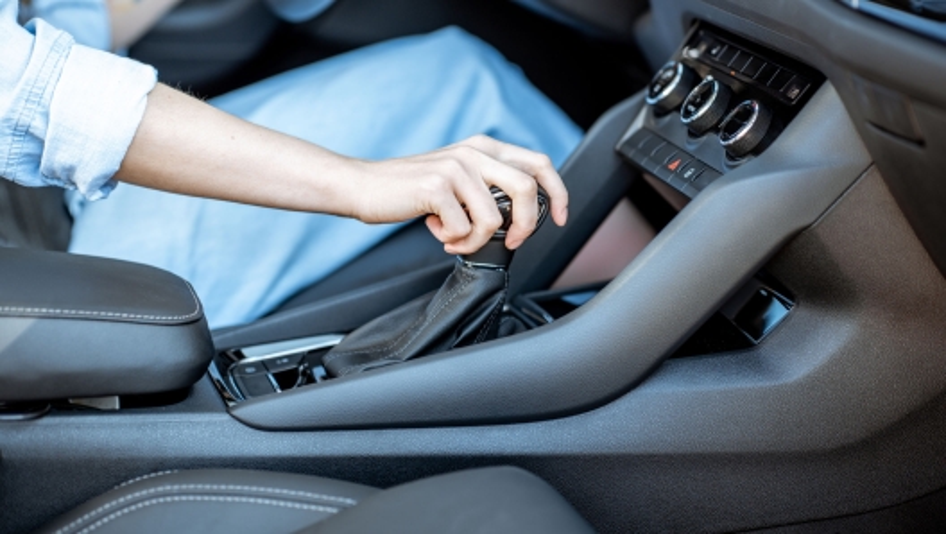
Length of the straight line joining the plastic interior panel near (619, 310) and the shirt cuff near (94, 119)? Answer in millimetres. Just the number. 377
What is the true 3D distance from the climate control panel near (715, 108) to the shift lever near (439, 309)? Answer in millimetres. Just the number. 255
